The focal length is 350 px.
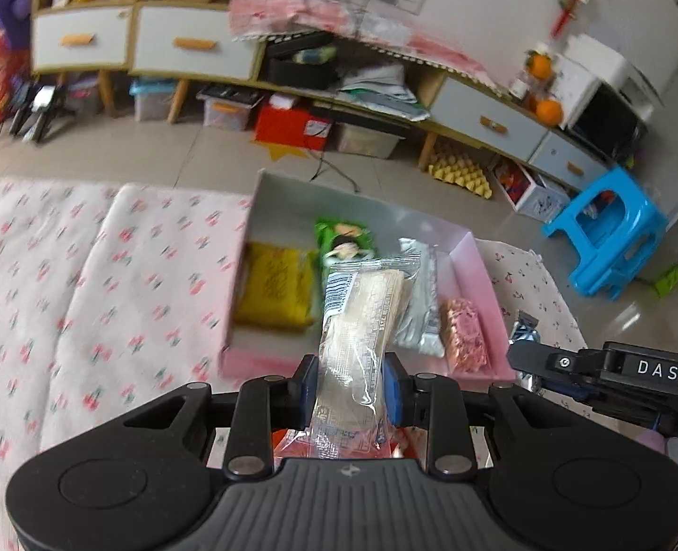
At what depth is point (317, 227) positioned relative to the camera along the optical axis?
1.047ft

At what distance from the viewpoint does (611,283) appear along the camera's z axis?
3.566 ft

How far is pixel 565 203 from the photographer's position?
1247 millimetres

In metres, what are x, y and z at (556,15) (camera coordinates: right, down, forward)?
(0.824, -1.009, 0.872)

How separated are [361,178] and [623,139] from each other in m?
1.12

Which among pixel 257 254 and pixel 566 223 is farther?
pixel 566 223

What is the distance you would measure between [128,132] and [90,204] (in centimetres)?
79.6

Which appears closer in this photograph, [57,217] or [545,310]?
[57,217]

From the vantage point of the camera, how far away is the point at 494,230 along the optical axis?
1.13 meters

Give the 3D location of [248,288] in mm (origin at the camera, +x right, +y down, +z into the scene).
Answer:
(-69, 9, 262)

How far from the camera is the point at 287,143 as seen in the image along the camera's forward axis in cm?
102.2

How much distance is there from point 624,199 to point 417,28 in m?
0.95

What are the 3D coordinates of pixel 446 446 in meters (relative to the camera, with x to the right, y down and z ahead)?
(0.022, 0.036, 0.064)

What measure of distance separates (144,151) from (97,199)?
0.69 metres

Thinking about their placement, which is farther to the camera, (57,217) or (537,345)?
(57,217)

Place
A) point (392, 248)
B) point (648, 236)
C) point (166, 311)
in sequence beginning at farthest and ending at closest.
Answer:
point (648, 236) → point (392, 248) → point (166, 311)

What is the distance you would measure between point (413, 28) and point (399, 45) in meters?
0.22

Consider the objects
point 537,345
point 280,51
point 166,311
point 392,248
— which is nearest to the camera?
point 537,345

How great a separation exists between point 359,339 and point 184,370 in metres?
0.14

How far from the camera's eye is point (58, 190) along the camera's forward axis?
276 mm

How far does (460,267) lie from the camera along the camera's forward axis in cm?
38.8

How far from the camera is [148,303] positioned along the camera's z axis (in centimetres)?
24.5

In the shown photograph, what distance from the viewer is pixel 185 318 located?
0.817ft
